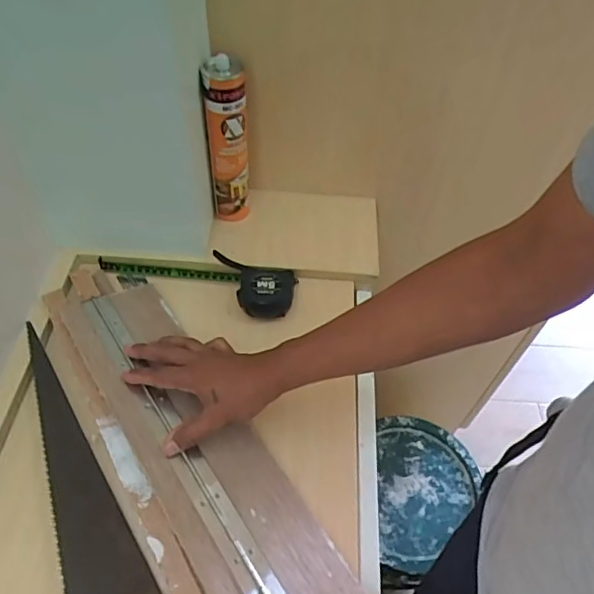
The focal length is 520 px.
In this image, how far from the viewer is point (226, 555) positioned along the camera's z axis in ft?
1.508

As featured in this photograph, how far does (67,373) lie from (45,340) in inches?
2.52

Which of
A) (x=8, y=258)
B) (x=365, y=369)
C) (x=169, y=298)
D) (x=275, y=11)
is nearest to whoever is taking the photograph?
(x=275, y=11)

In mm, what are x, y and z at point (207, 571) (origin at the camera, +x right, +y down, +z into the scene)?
(-79, 243, 457)

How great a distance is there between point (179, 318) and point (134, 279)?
0.112 m

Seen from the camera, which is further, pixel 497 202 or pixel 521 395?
pixel 521 395

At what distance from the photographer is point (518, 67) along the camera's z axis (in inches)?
13.81

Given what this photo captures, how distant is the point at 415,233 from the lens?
760 mm

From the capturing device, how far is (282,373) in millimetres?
499

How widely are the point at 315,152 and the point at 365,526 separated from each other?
47.1 cm

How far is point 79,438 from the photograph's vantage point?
549 millimetres

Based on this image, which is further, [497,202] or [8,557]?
[497,202]

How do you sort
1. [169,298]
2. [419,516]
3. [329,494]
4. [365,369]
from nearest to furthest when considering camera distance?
[365,369] < [329,494] < [169,298] < [419,516]

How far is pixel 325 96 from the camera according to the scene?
602mm

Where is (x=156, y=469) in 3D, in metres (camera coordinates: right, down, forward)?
(-0.139, 0.170, 0.509)

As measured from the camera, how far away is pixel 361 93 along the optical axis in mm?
618

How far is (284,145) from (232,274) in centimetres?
18.8

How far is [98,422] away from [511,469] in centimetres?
42.6

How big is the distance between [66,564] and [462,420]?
109.1 centimetres

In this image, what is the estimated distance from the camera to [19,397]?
1.931ft

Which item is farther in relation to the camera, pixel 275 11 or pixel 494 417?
pixel 494 417

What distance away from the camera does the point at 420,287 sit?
1.404 ft

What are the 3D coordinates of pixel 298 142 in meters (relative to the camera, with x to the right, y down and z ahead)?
(0.002, -0.206, 0.689)
